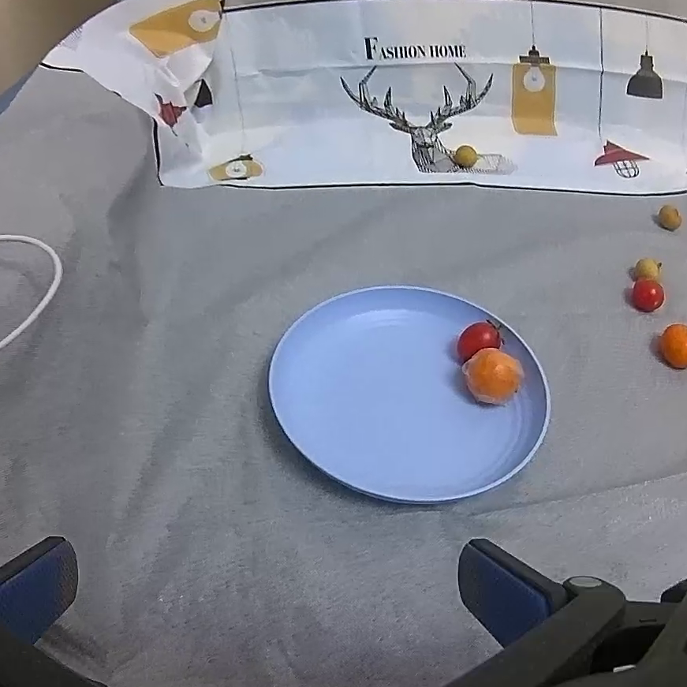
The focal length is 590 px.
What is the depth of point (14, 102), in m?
0.45
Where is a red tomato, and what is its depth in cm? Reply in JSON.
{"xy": [479, 335], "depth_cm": 41.1}
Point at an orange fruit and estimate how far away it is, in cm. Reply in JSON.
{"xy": [492, 375], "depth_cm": 38.4}
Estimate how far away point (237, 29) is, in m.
0.60
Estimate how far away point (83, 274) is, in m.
0.39
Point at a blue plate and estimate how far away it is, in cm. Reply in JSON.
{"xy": [369, 396], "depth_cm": 41.0}
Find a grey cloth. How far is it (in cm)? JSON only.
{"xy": [124, 427], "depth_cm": 40.8}
